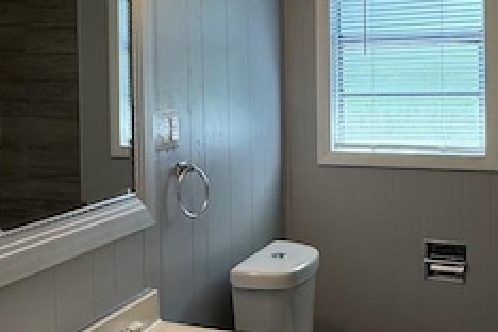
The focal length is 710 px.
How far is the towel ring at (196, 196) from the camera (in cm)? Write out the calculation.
Edges: (186, 160), (196, 220)
Real size ≈ 19.0 cm
Size in pixels = sqrt((196 - 186)^2 + (220 - 160)^2) = 61 px
Distance from the camera = focal length * real size / size in pixels = 710 * 19.0 / 61 = 221.1 cm
